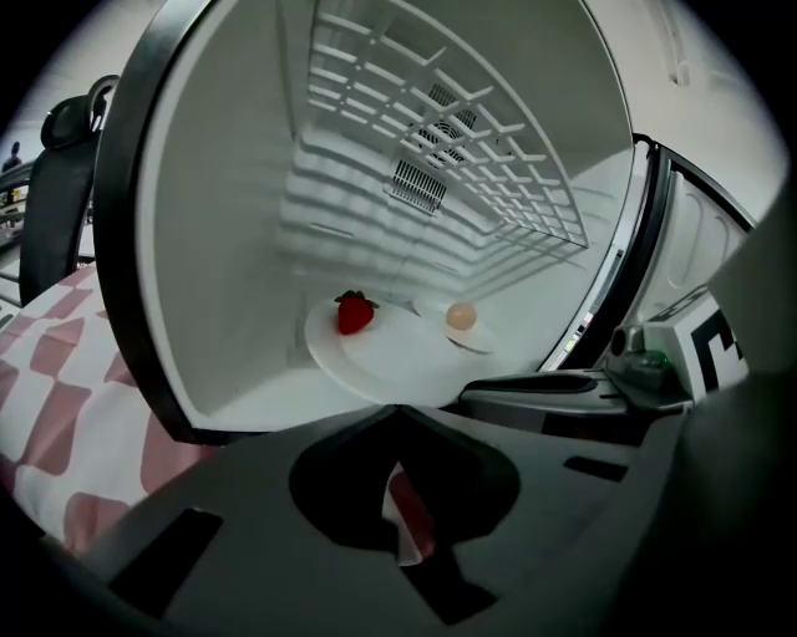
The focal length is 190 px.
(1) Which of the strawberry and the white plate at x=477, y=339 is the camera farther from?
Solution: the white plate
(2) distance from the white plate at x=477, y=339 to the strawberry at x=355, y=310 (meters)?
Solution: 0.192 metres
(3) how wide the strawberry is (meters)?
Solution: 0.030 metres
